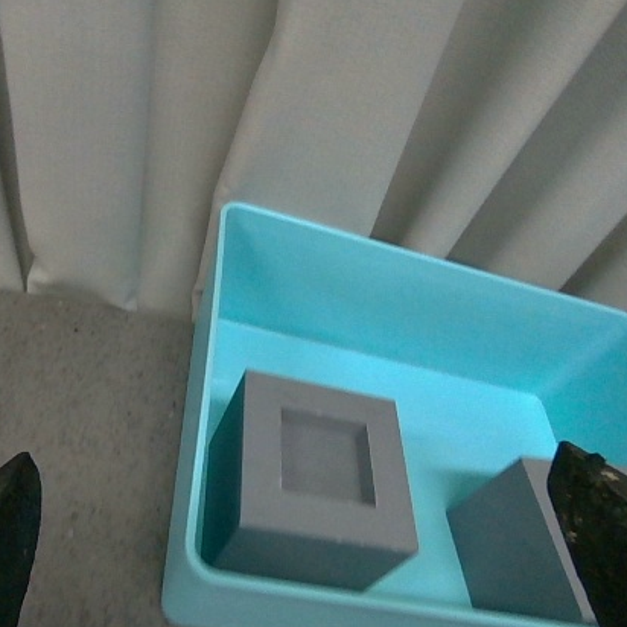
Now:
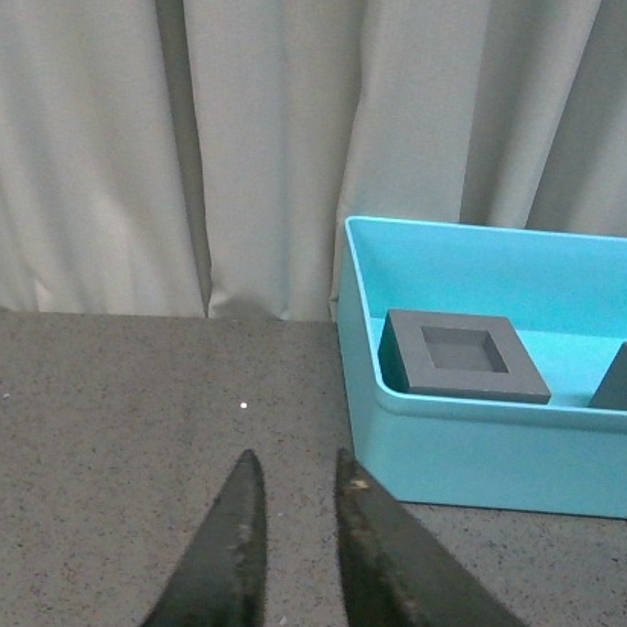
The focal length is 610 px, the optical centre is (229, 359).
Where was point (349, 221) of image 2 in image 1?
[227, 209]
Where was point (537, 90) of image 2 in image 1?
[510, 96]
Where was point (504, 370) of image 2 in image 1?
[370, 498]
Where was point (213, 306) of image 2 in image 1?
[33, 281]
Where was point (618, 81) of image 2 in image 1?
[609, 101]
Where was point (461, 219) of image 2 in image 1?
[375, 228]
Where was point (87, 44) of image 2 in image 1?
out of view
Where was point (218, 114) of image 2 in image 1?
[34, 32]
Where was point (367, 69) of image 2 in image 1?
[283, 9]
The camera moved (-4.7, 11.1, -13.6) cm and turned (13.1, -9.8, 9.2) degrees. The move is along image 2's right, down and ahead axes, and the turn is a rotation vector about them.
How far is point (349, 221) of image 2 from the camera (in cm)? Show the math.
In image 1: (227, 209)
Lens distortion: small
Without the rotation = (227, 209) rotated by (-13.1, 9.8, -9.2) degrees = (318, 344)
Shift in y = 344 - 221 = 123 px
Pixels from centre = 344 - 359 = -15 px
Depth = (focal length * move down - pixels from centre * move ahead) / shift = (610 * 11.1 - (-15) * (-13.6)) / 123 = (6771 - 204) / 123 = 6567 / 123 = 53.4 cm
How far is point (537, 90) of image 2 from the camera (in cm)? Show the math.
In image 1: (510, 96)
Lens distortion: small
Without the rotation = (510, 96) rotated by (-13.1, 9.8, -9.2) degrees = (582, 184)
Shift in y = 184 - 90 = 94 px
Pixels from centre = 184 - 359 = -175 px
Depth = (focal length * move down - pixels from centre * move ahead) / shift = (610 * 11.1 - (-175) * (-13.6)) / 94 = (6771 - 2380) / 94 = 4391 / 94 = 46.7 cm
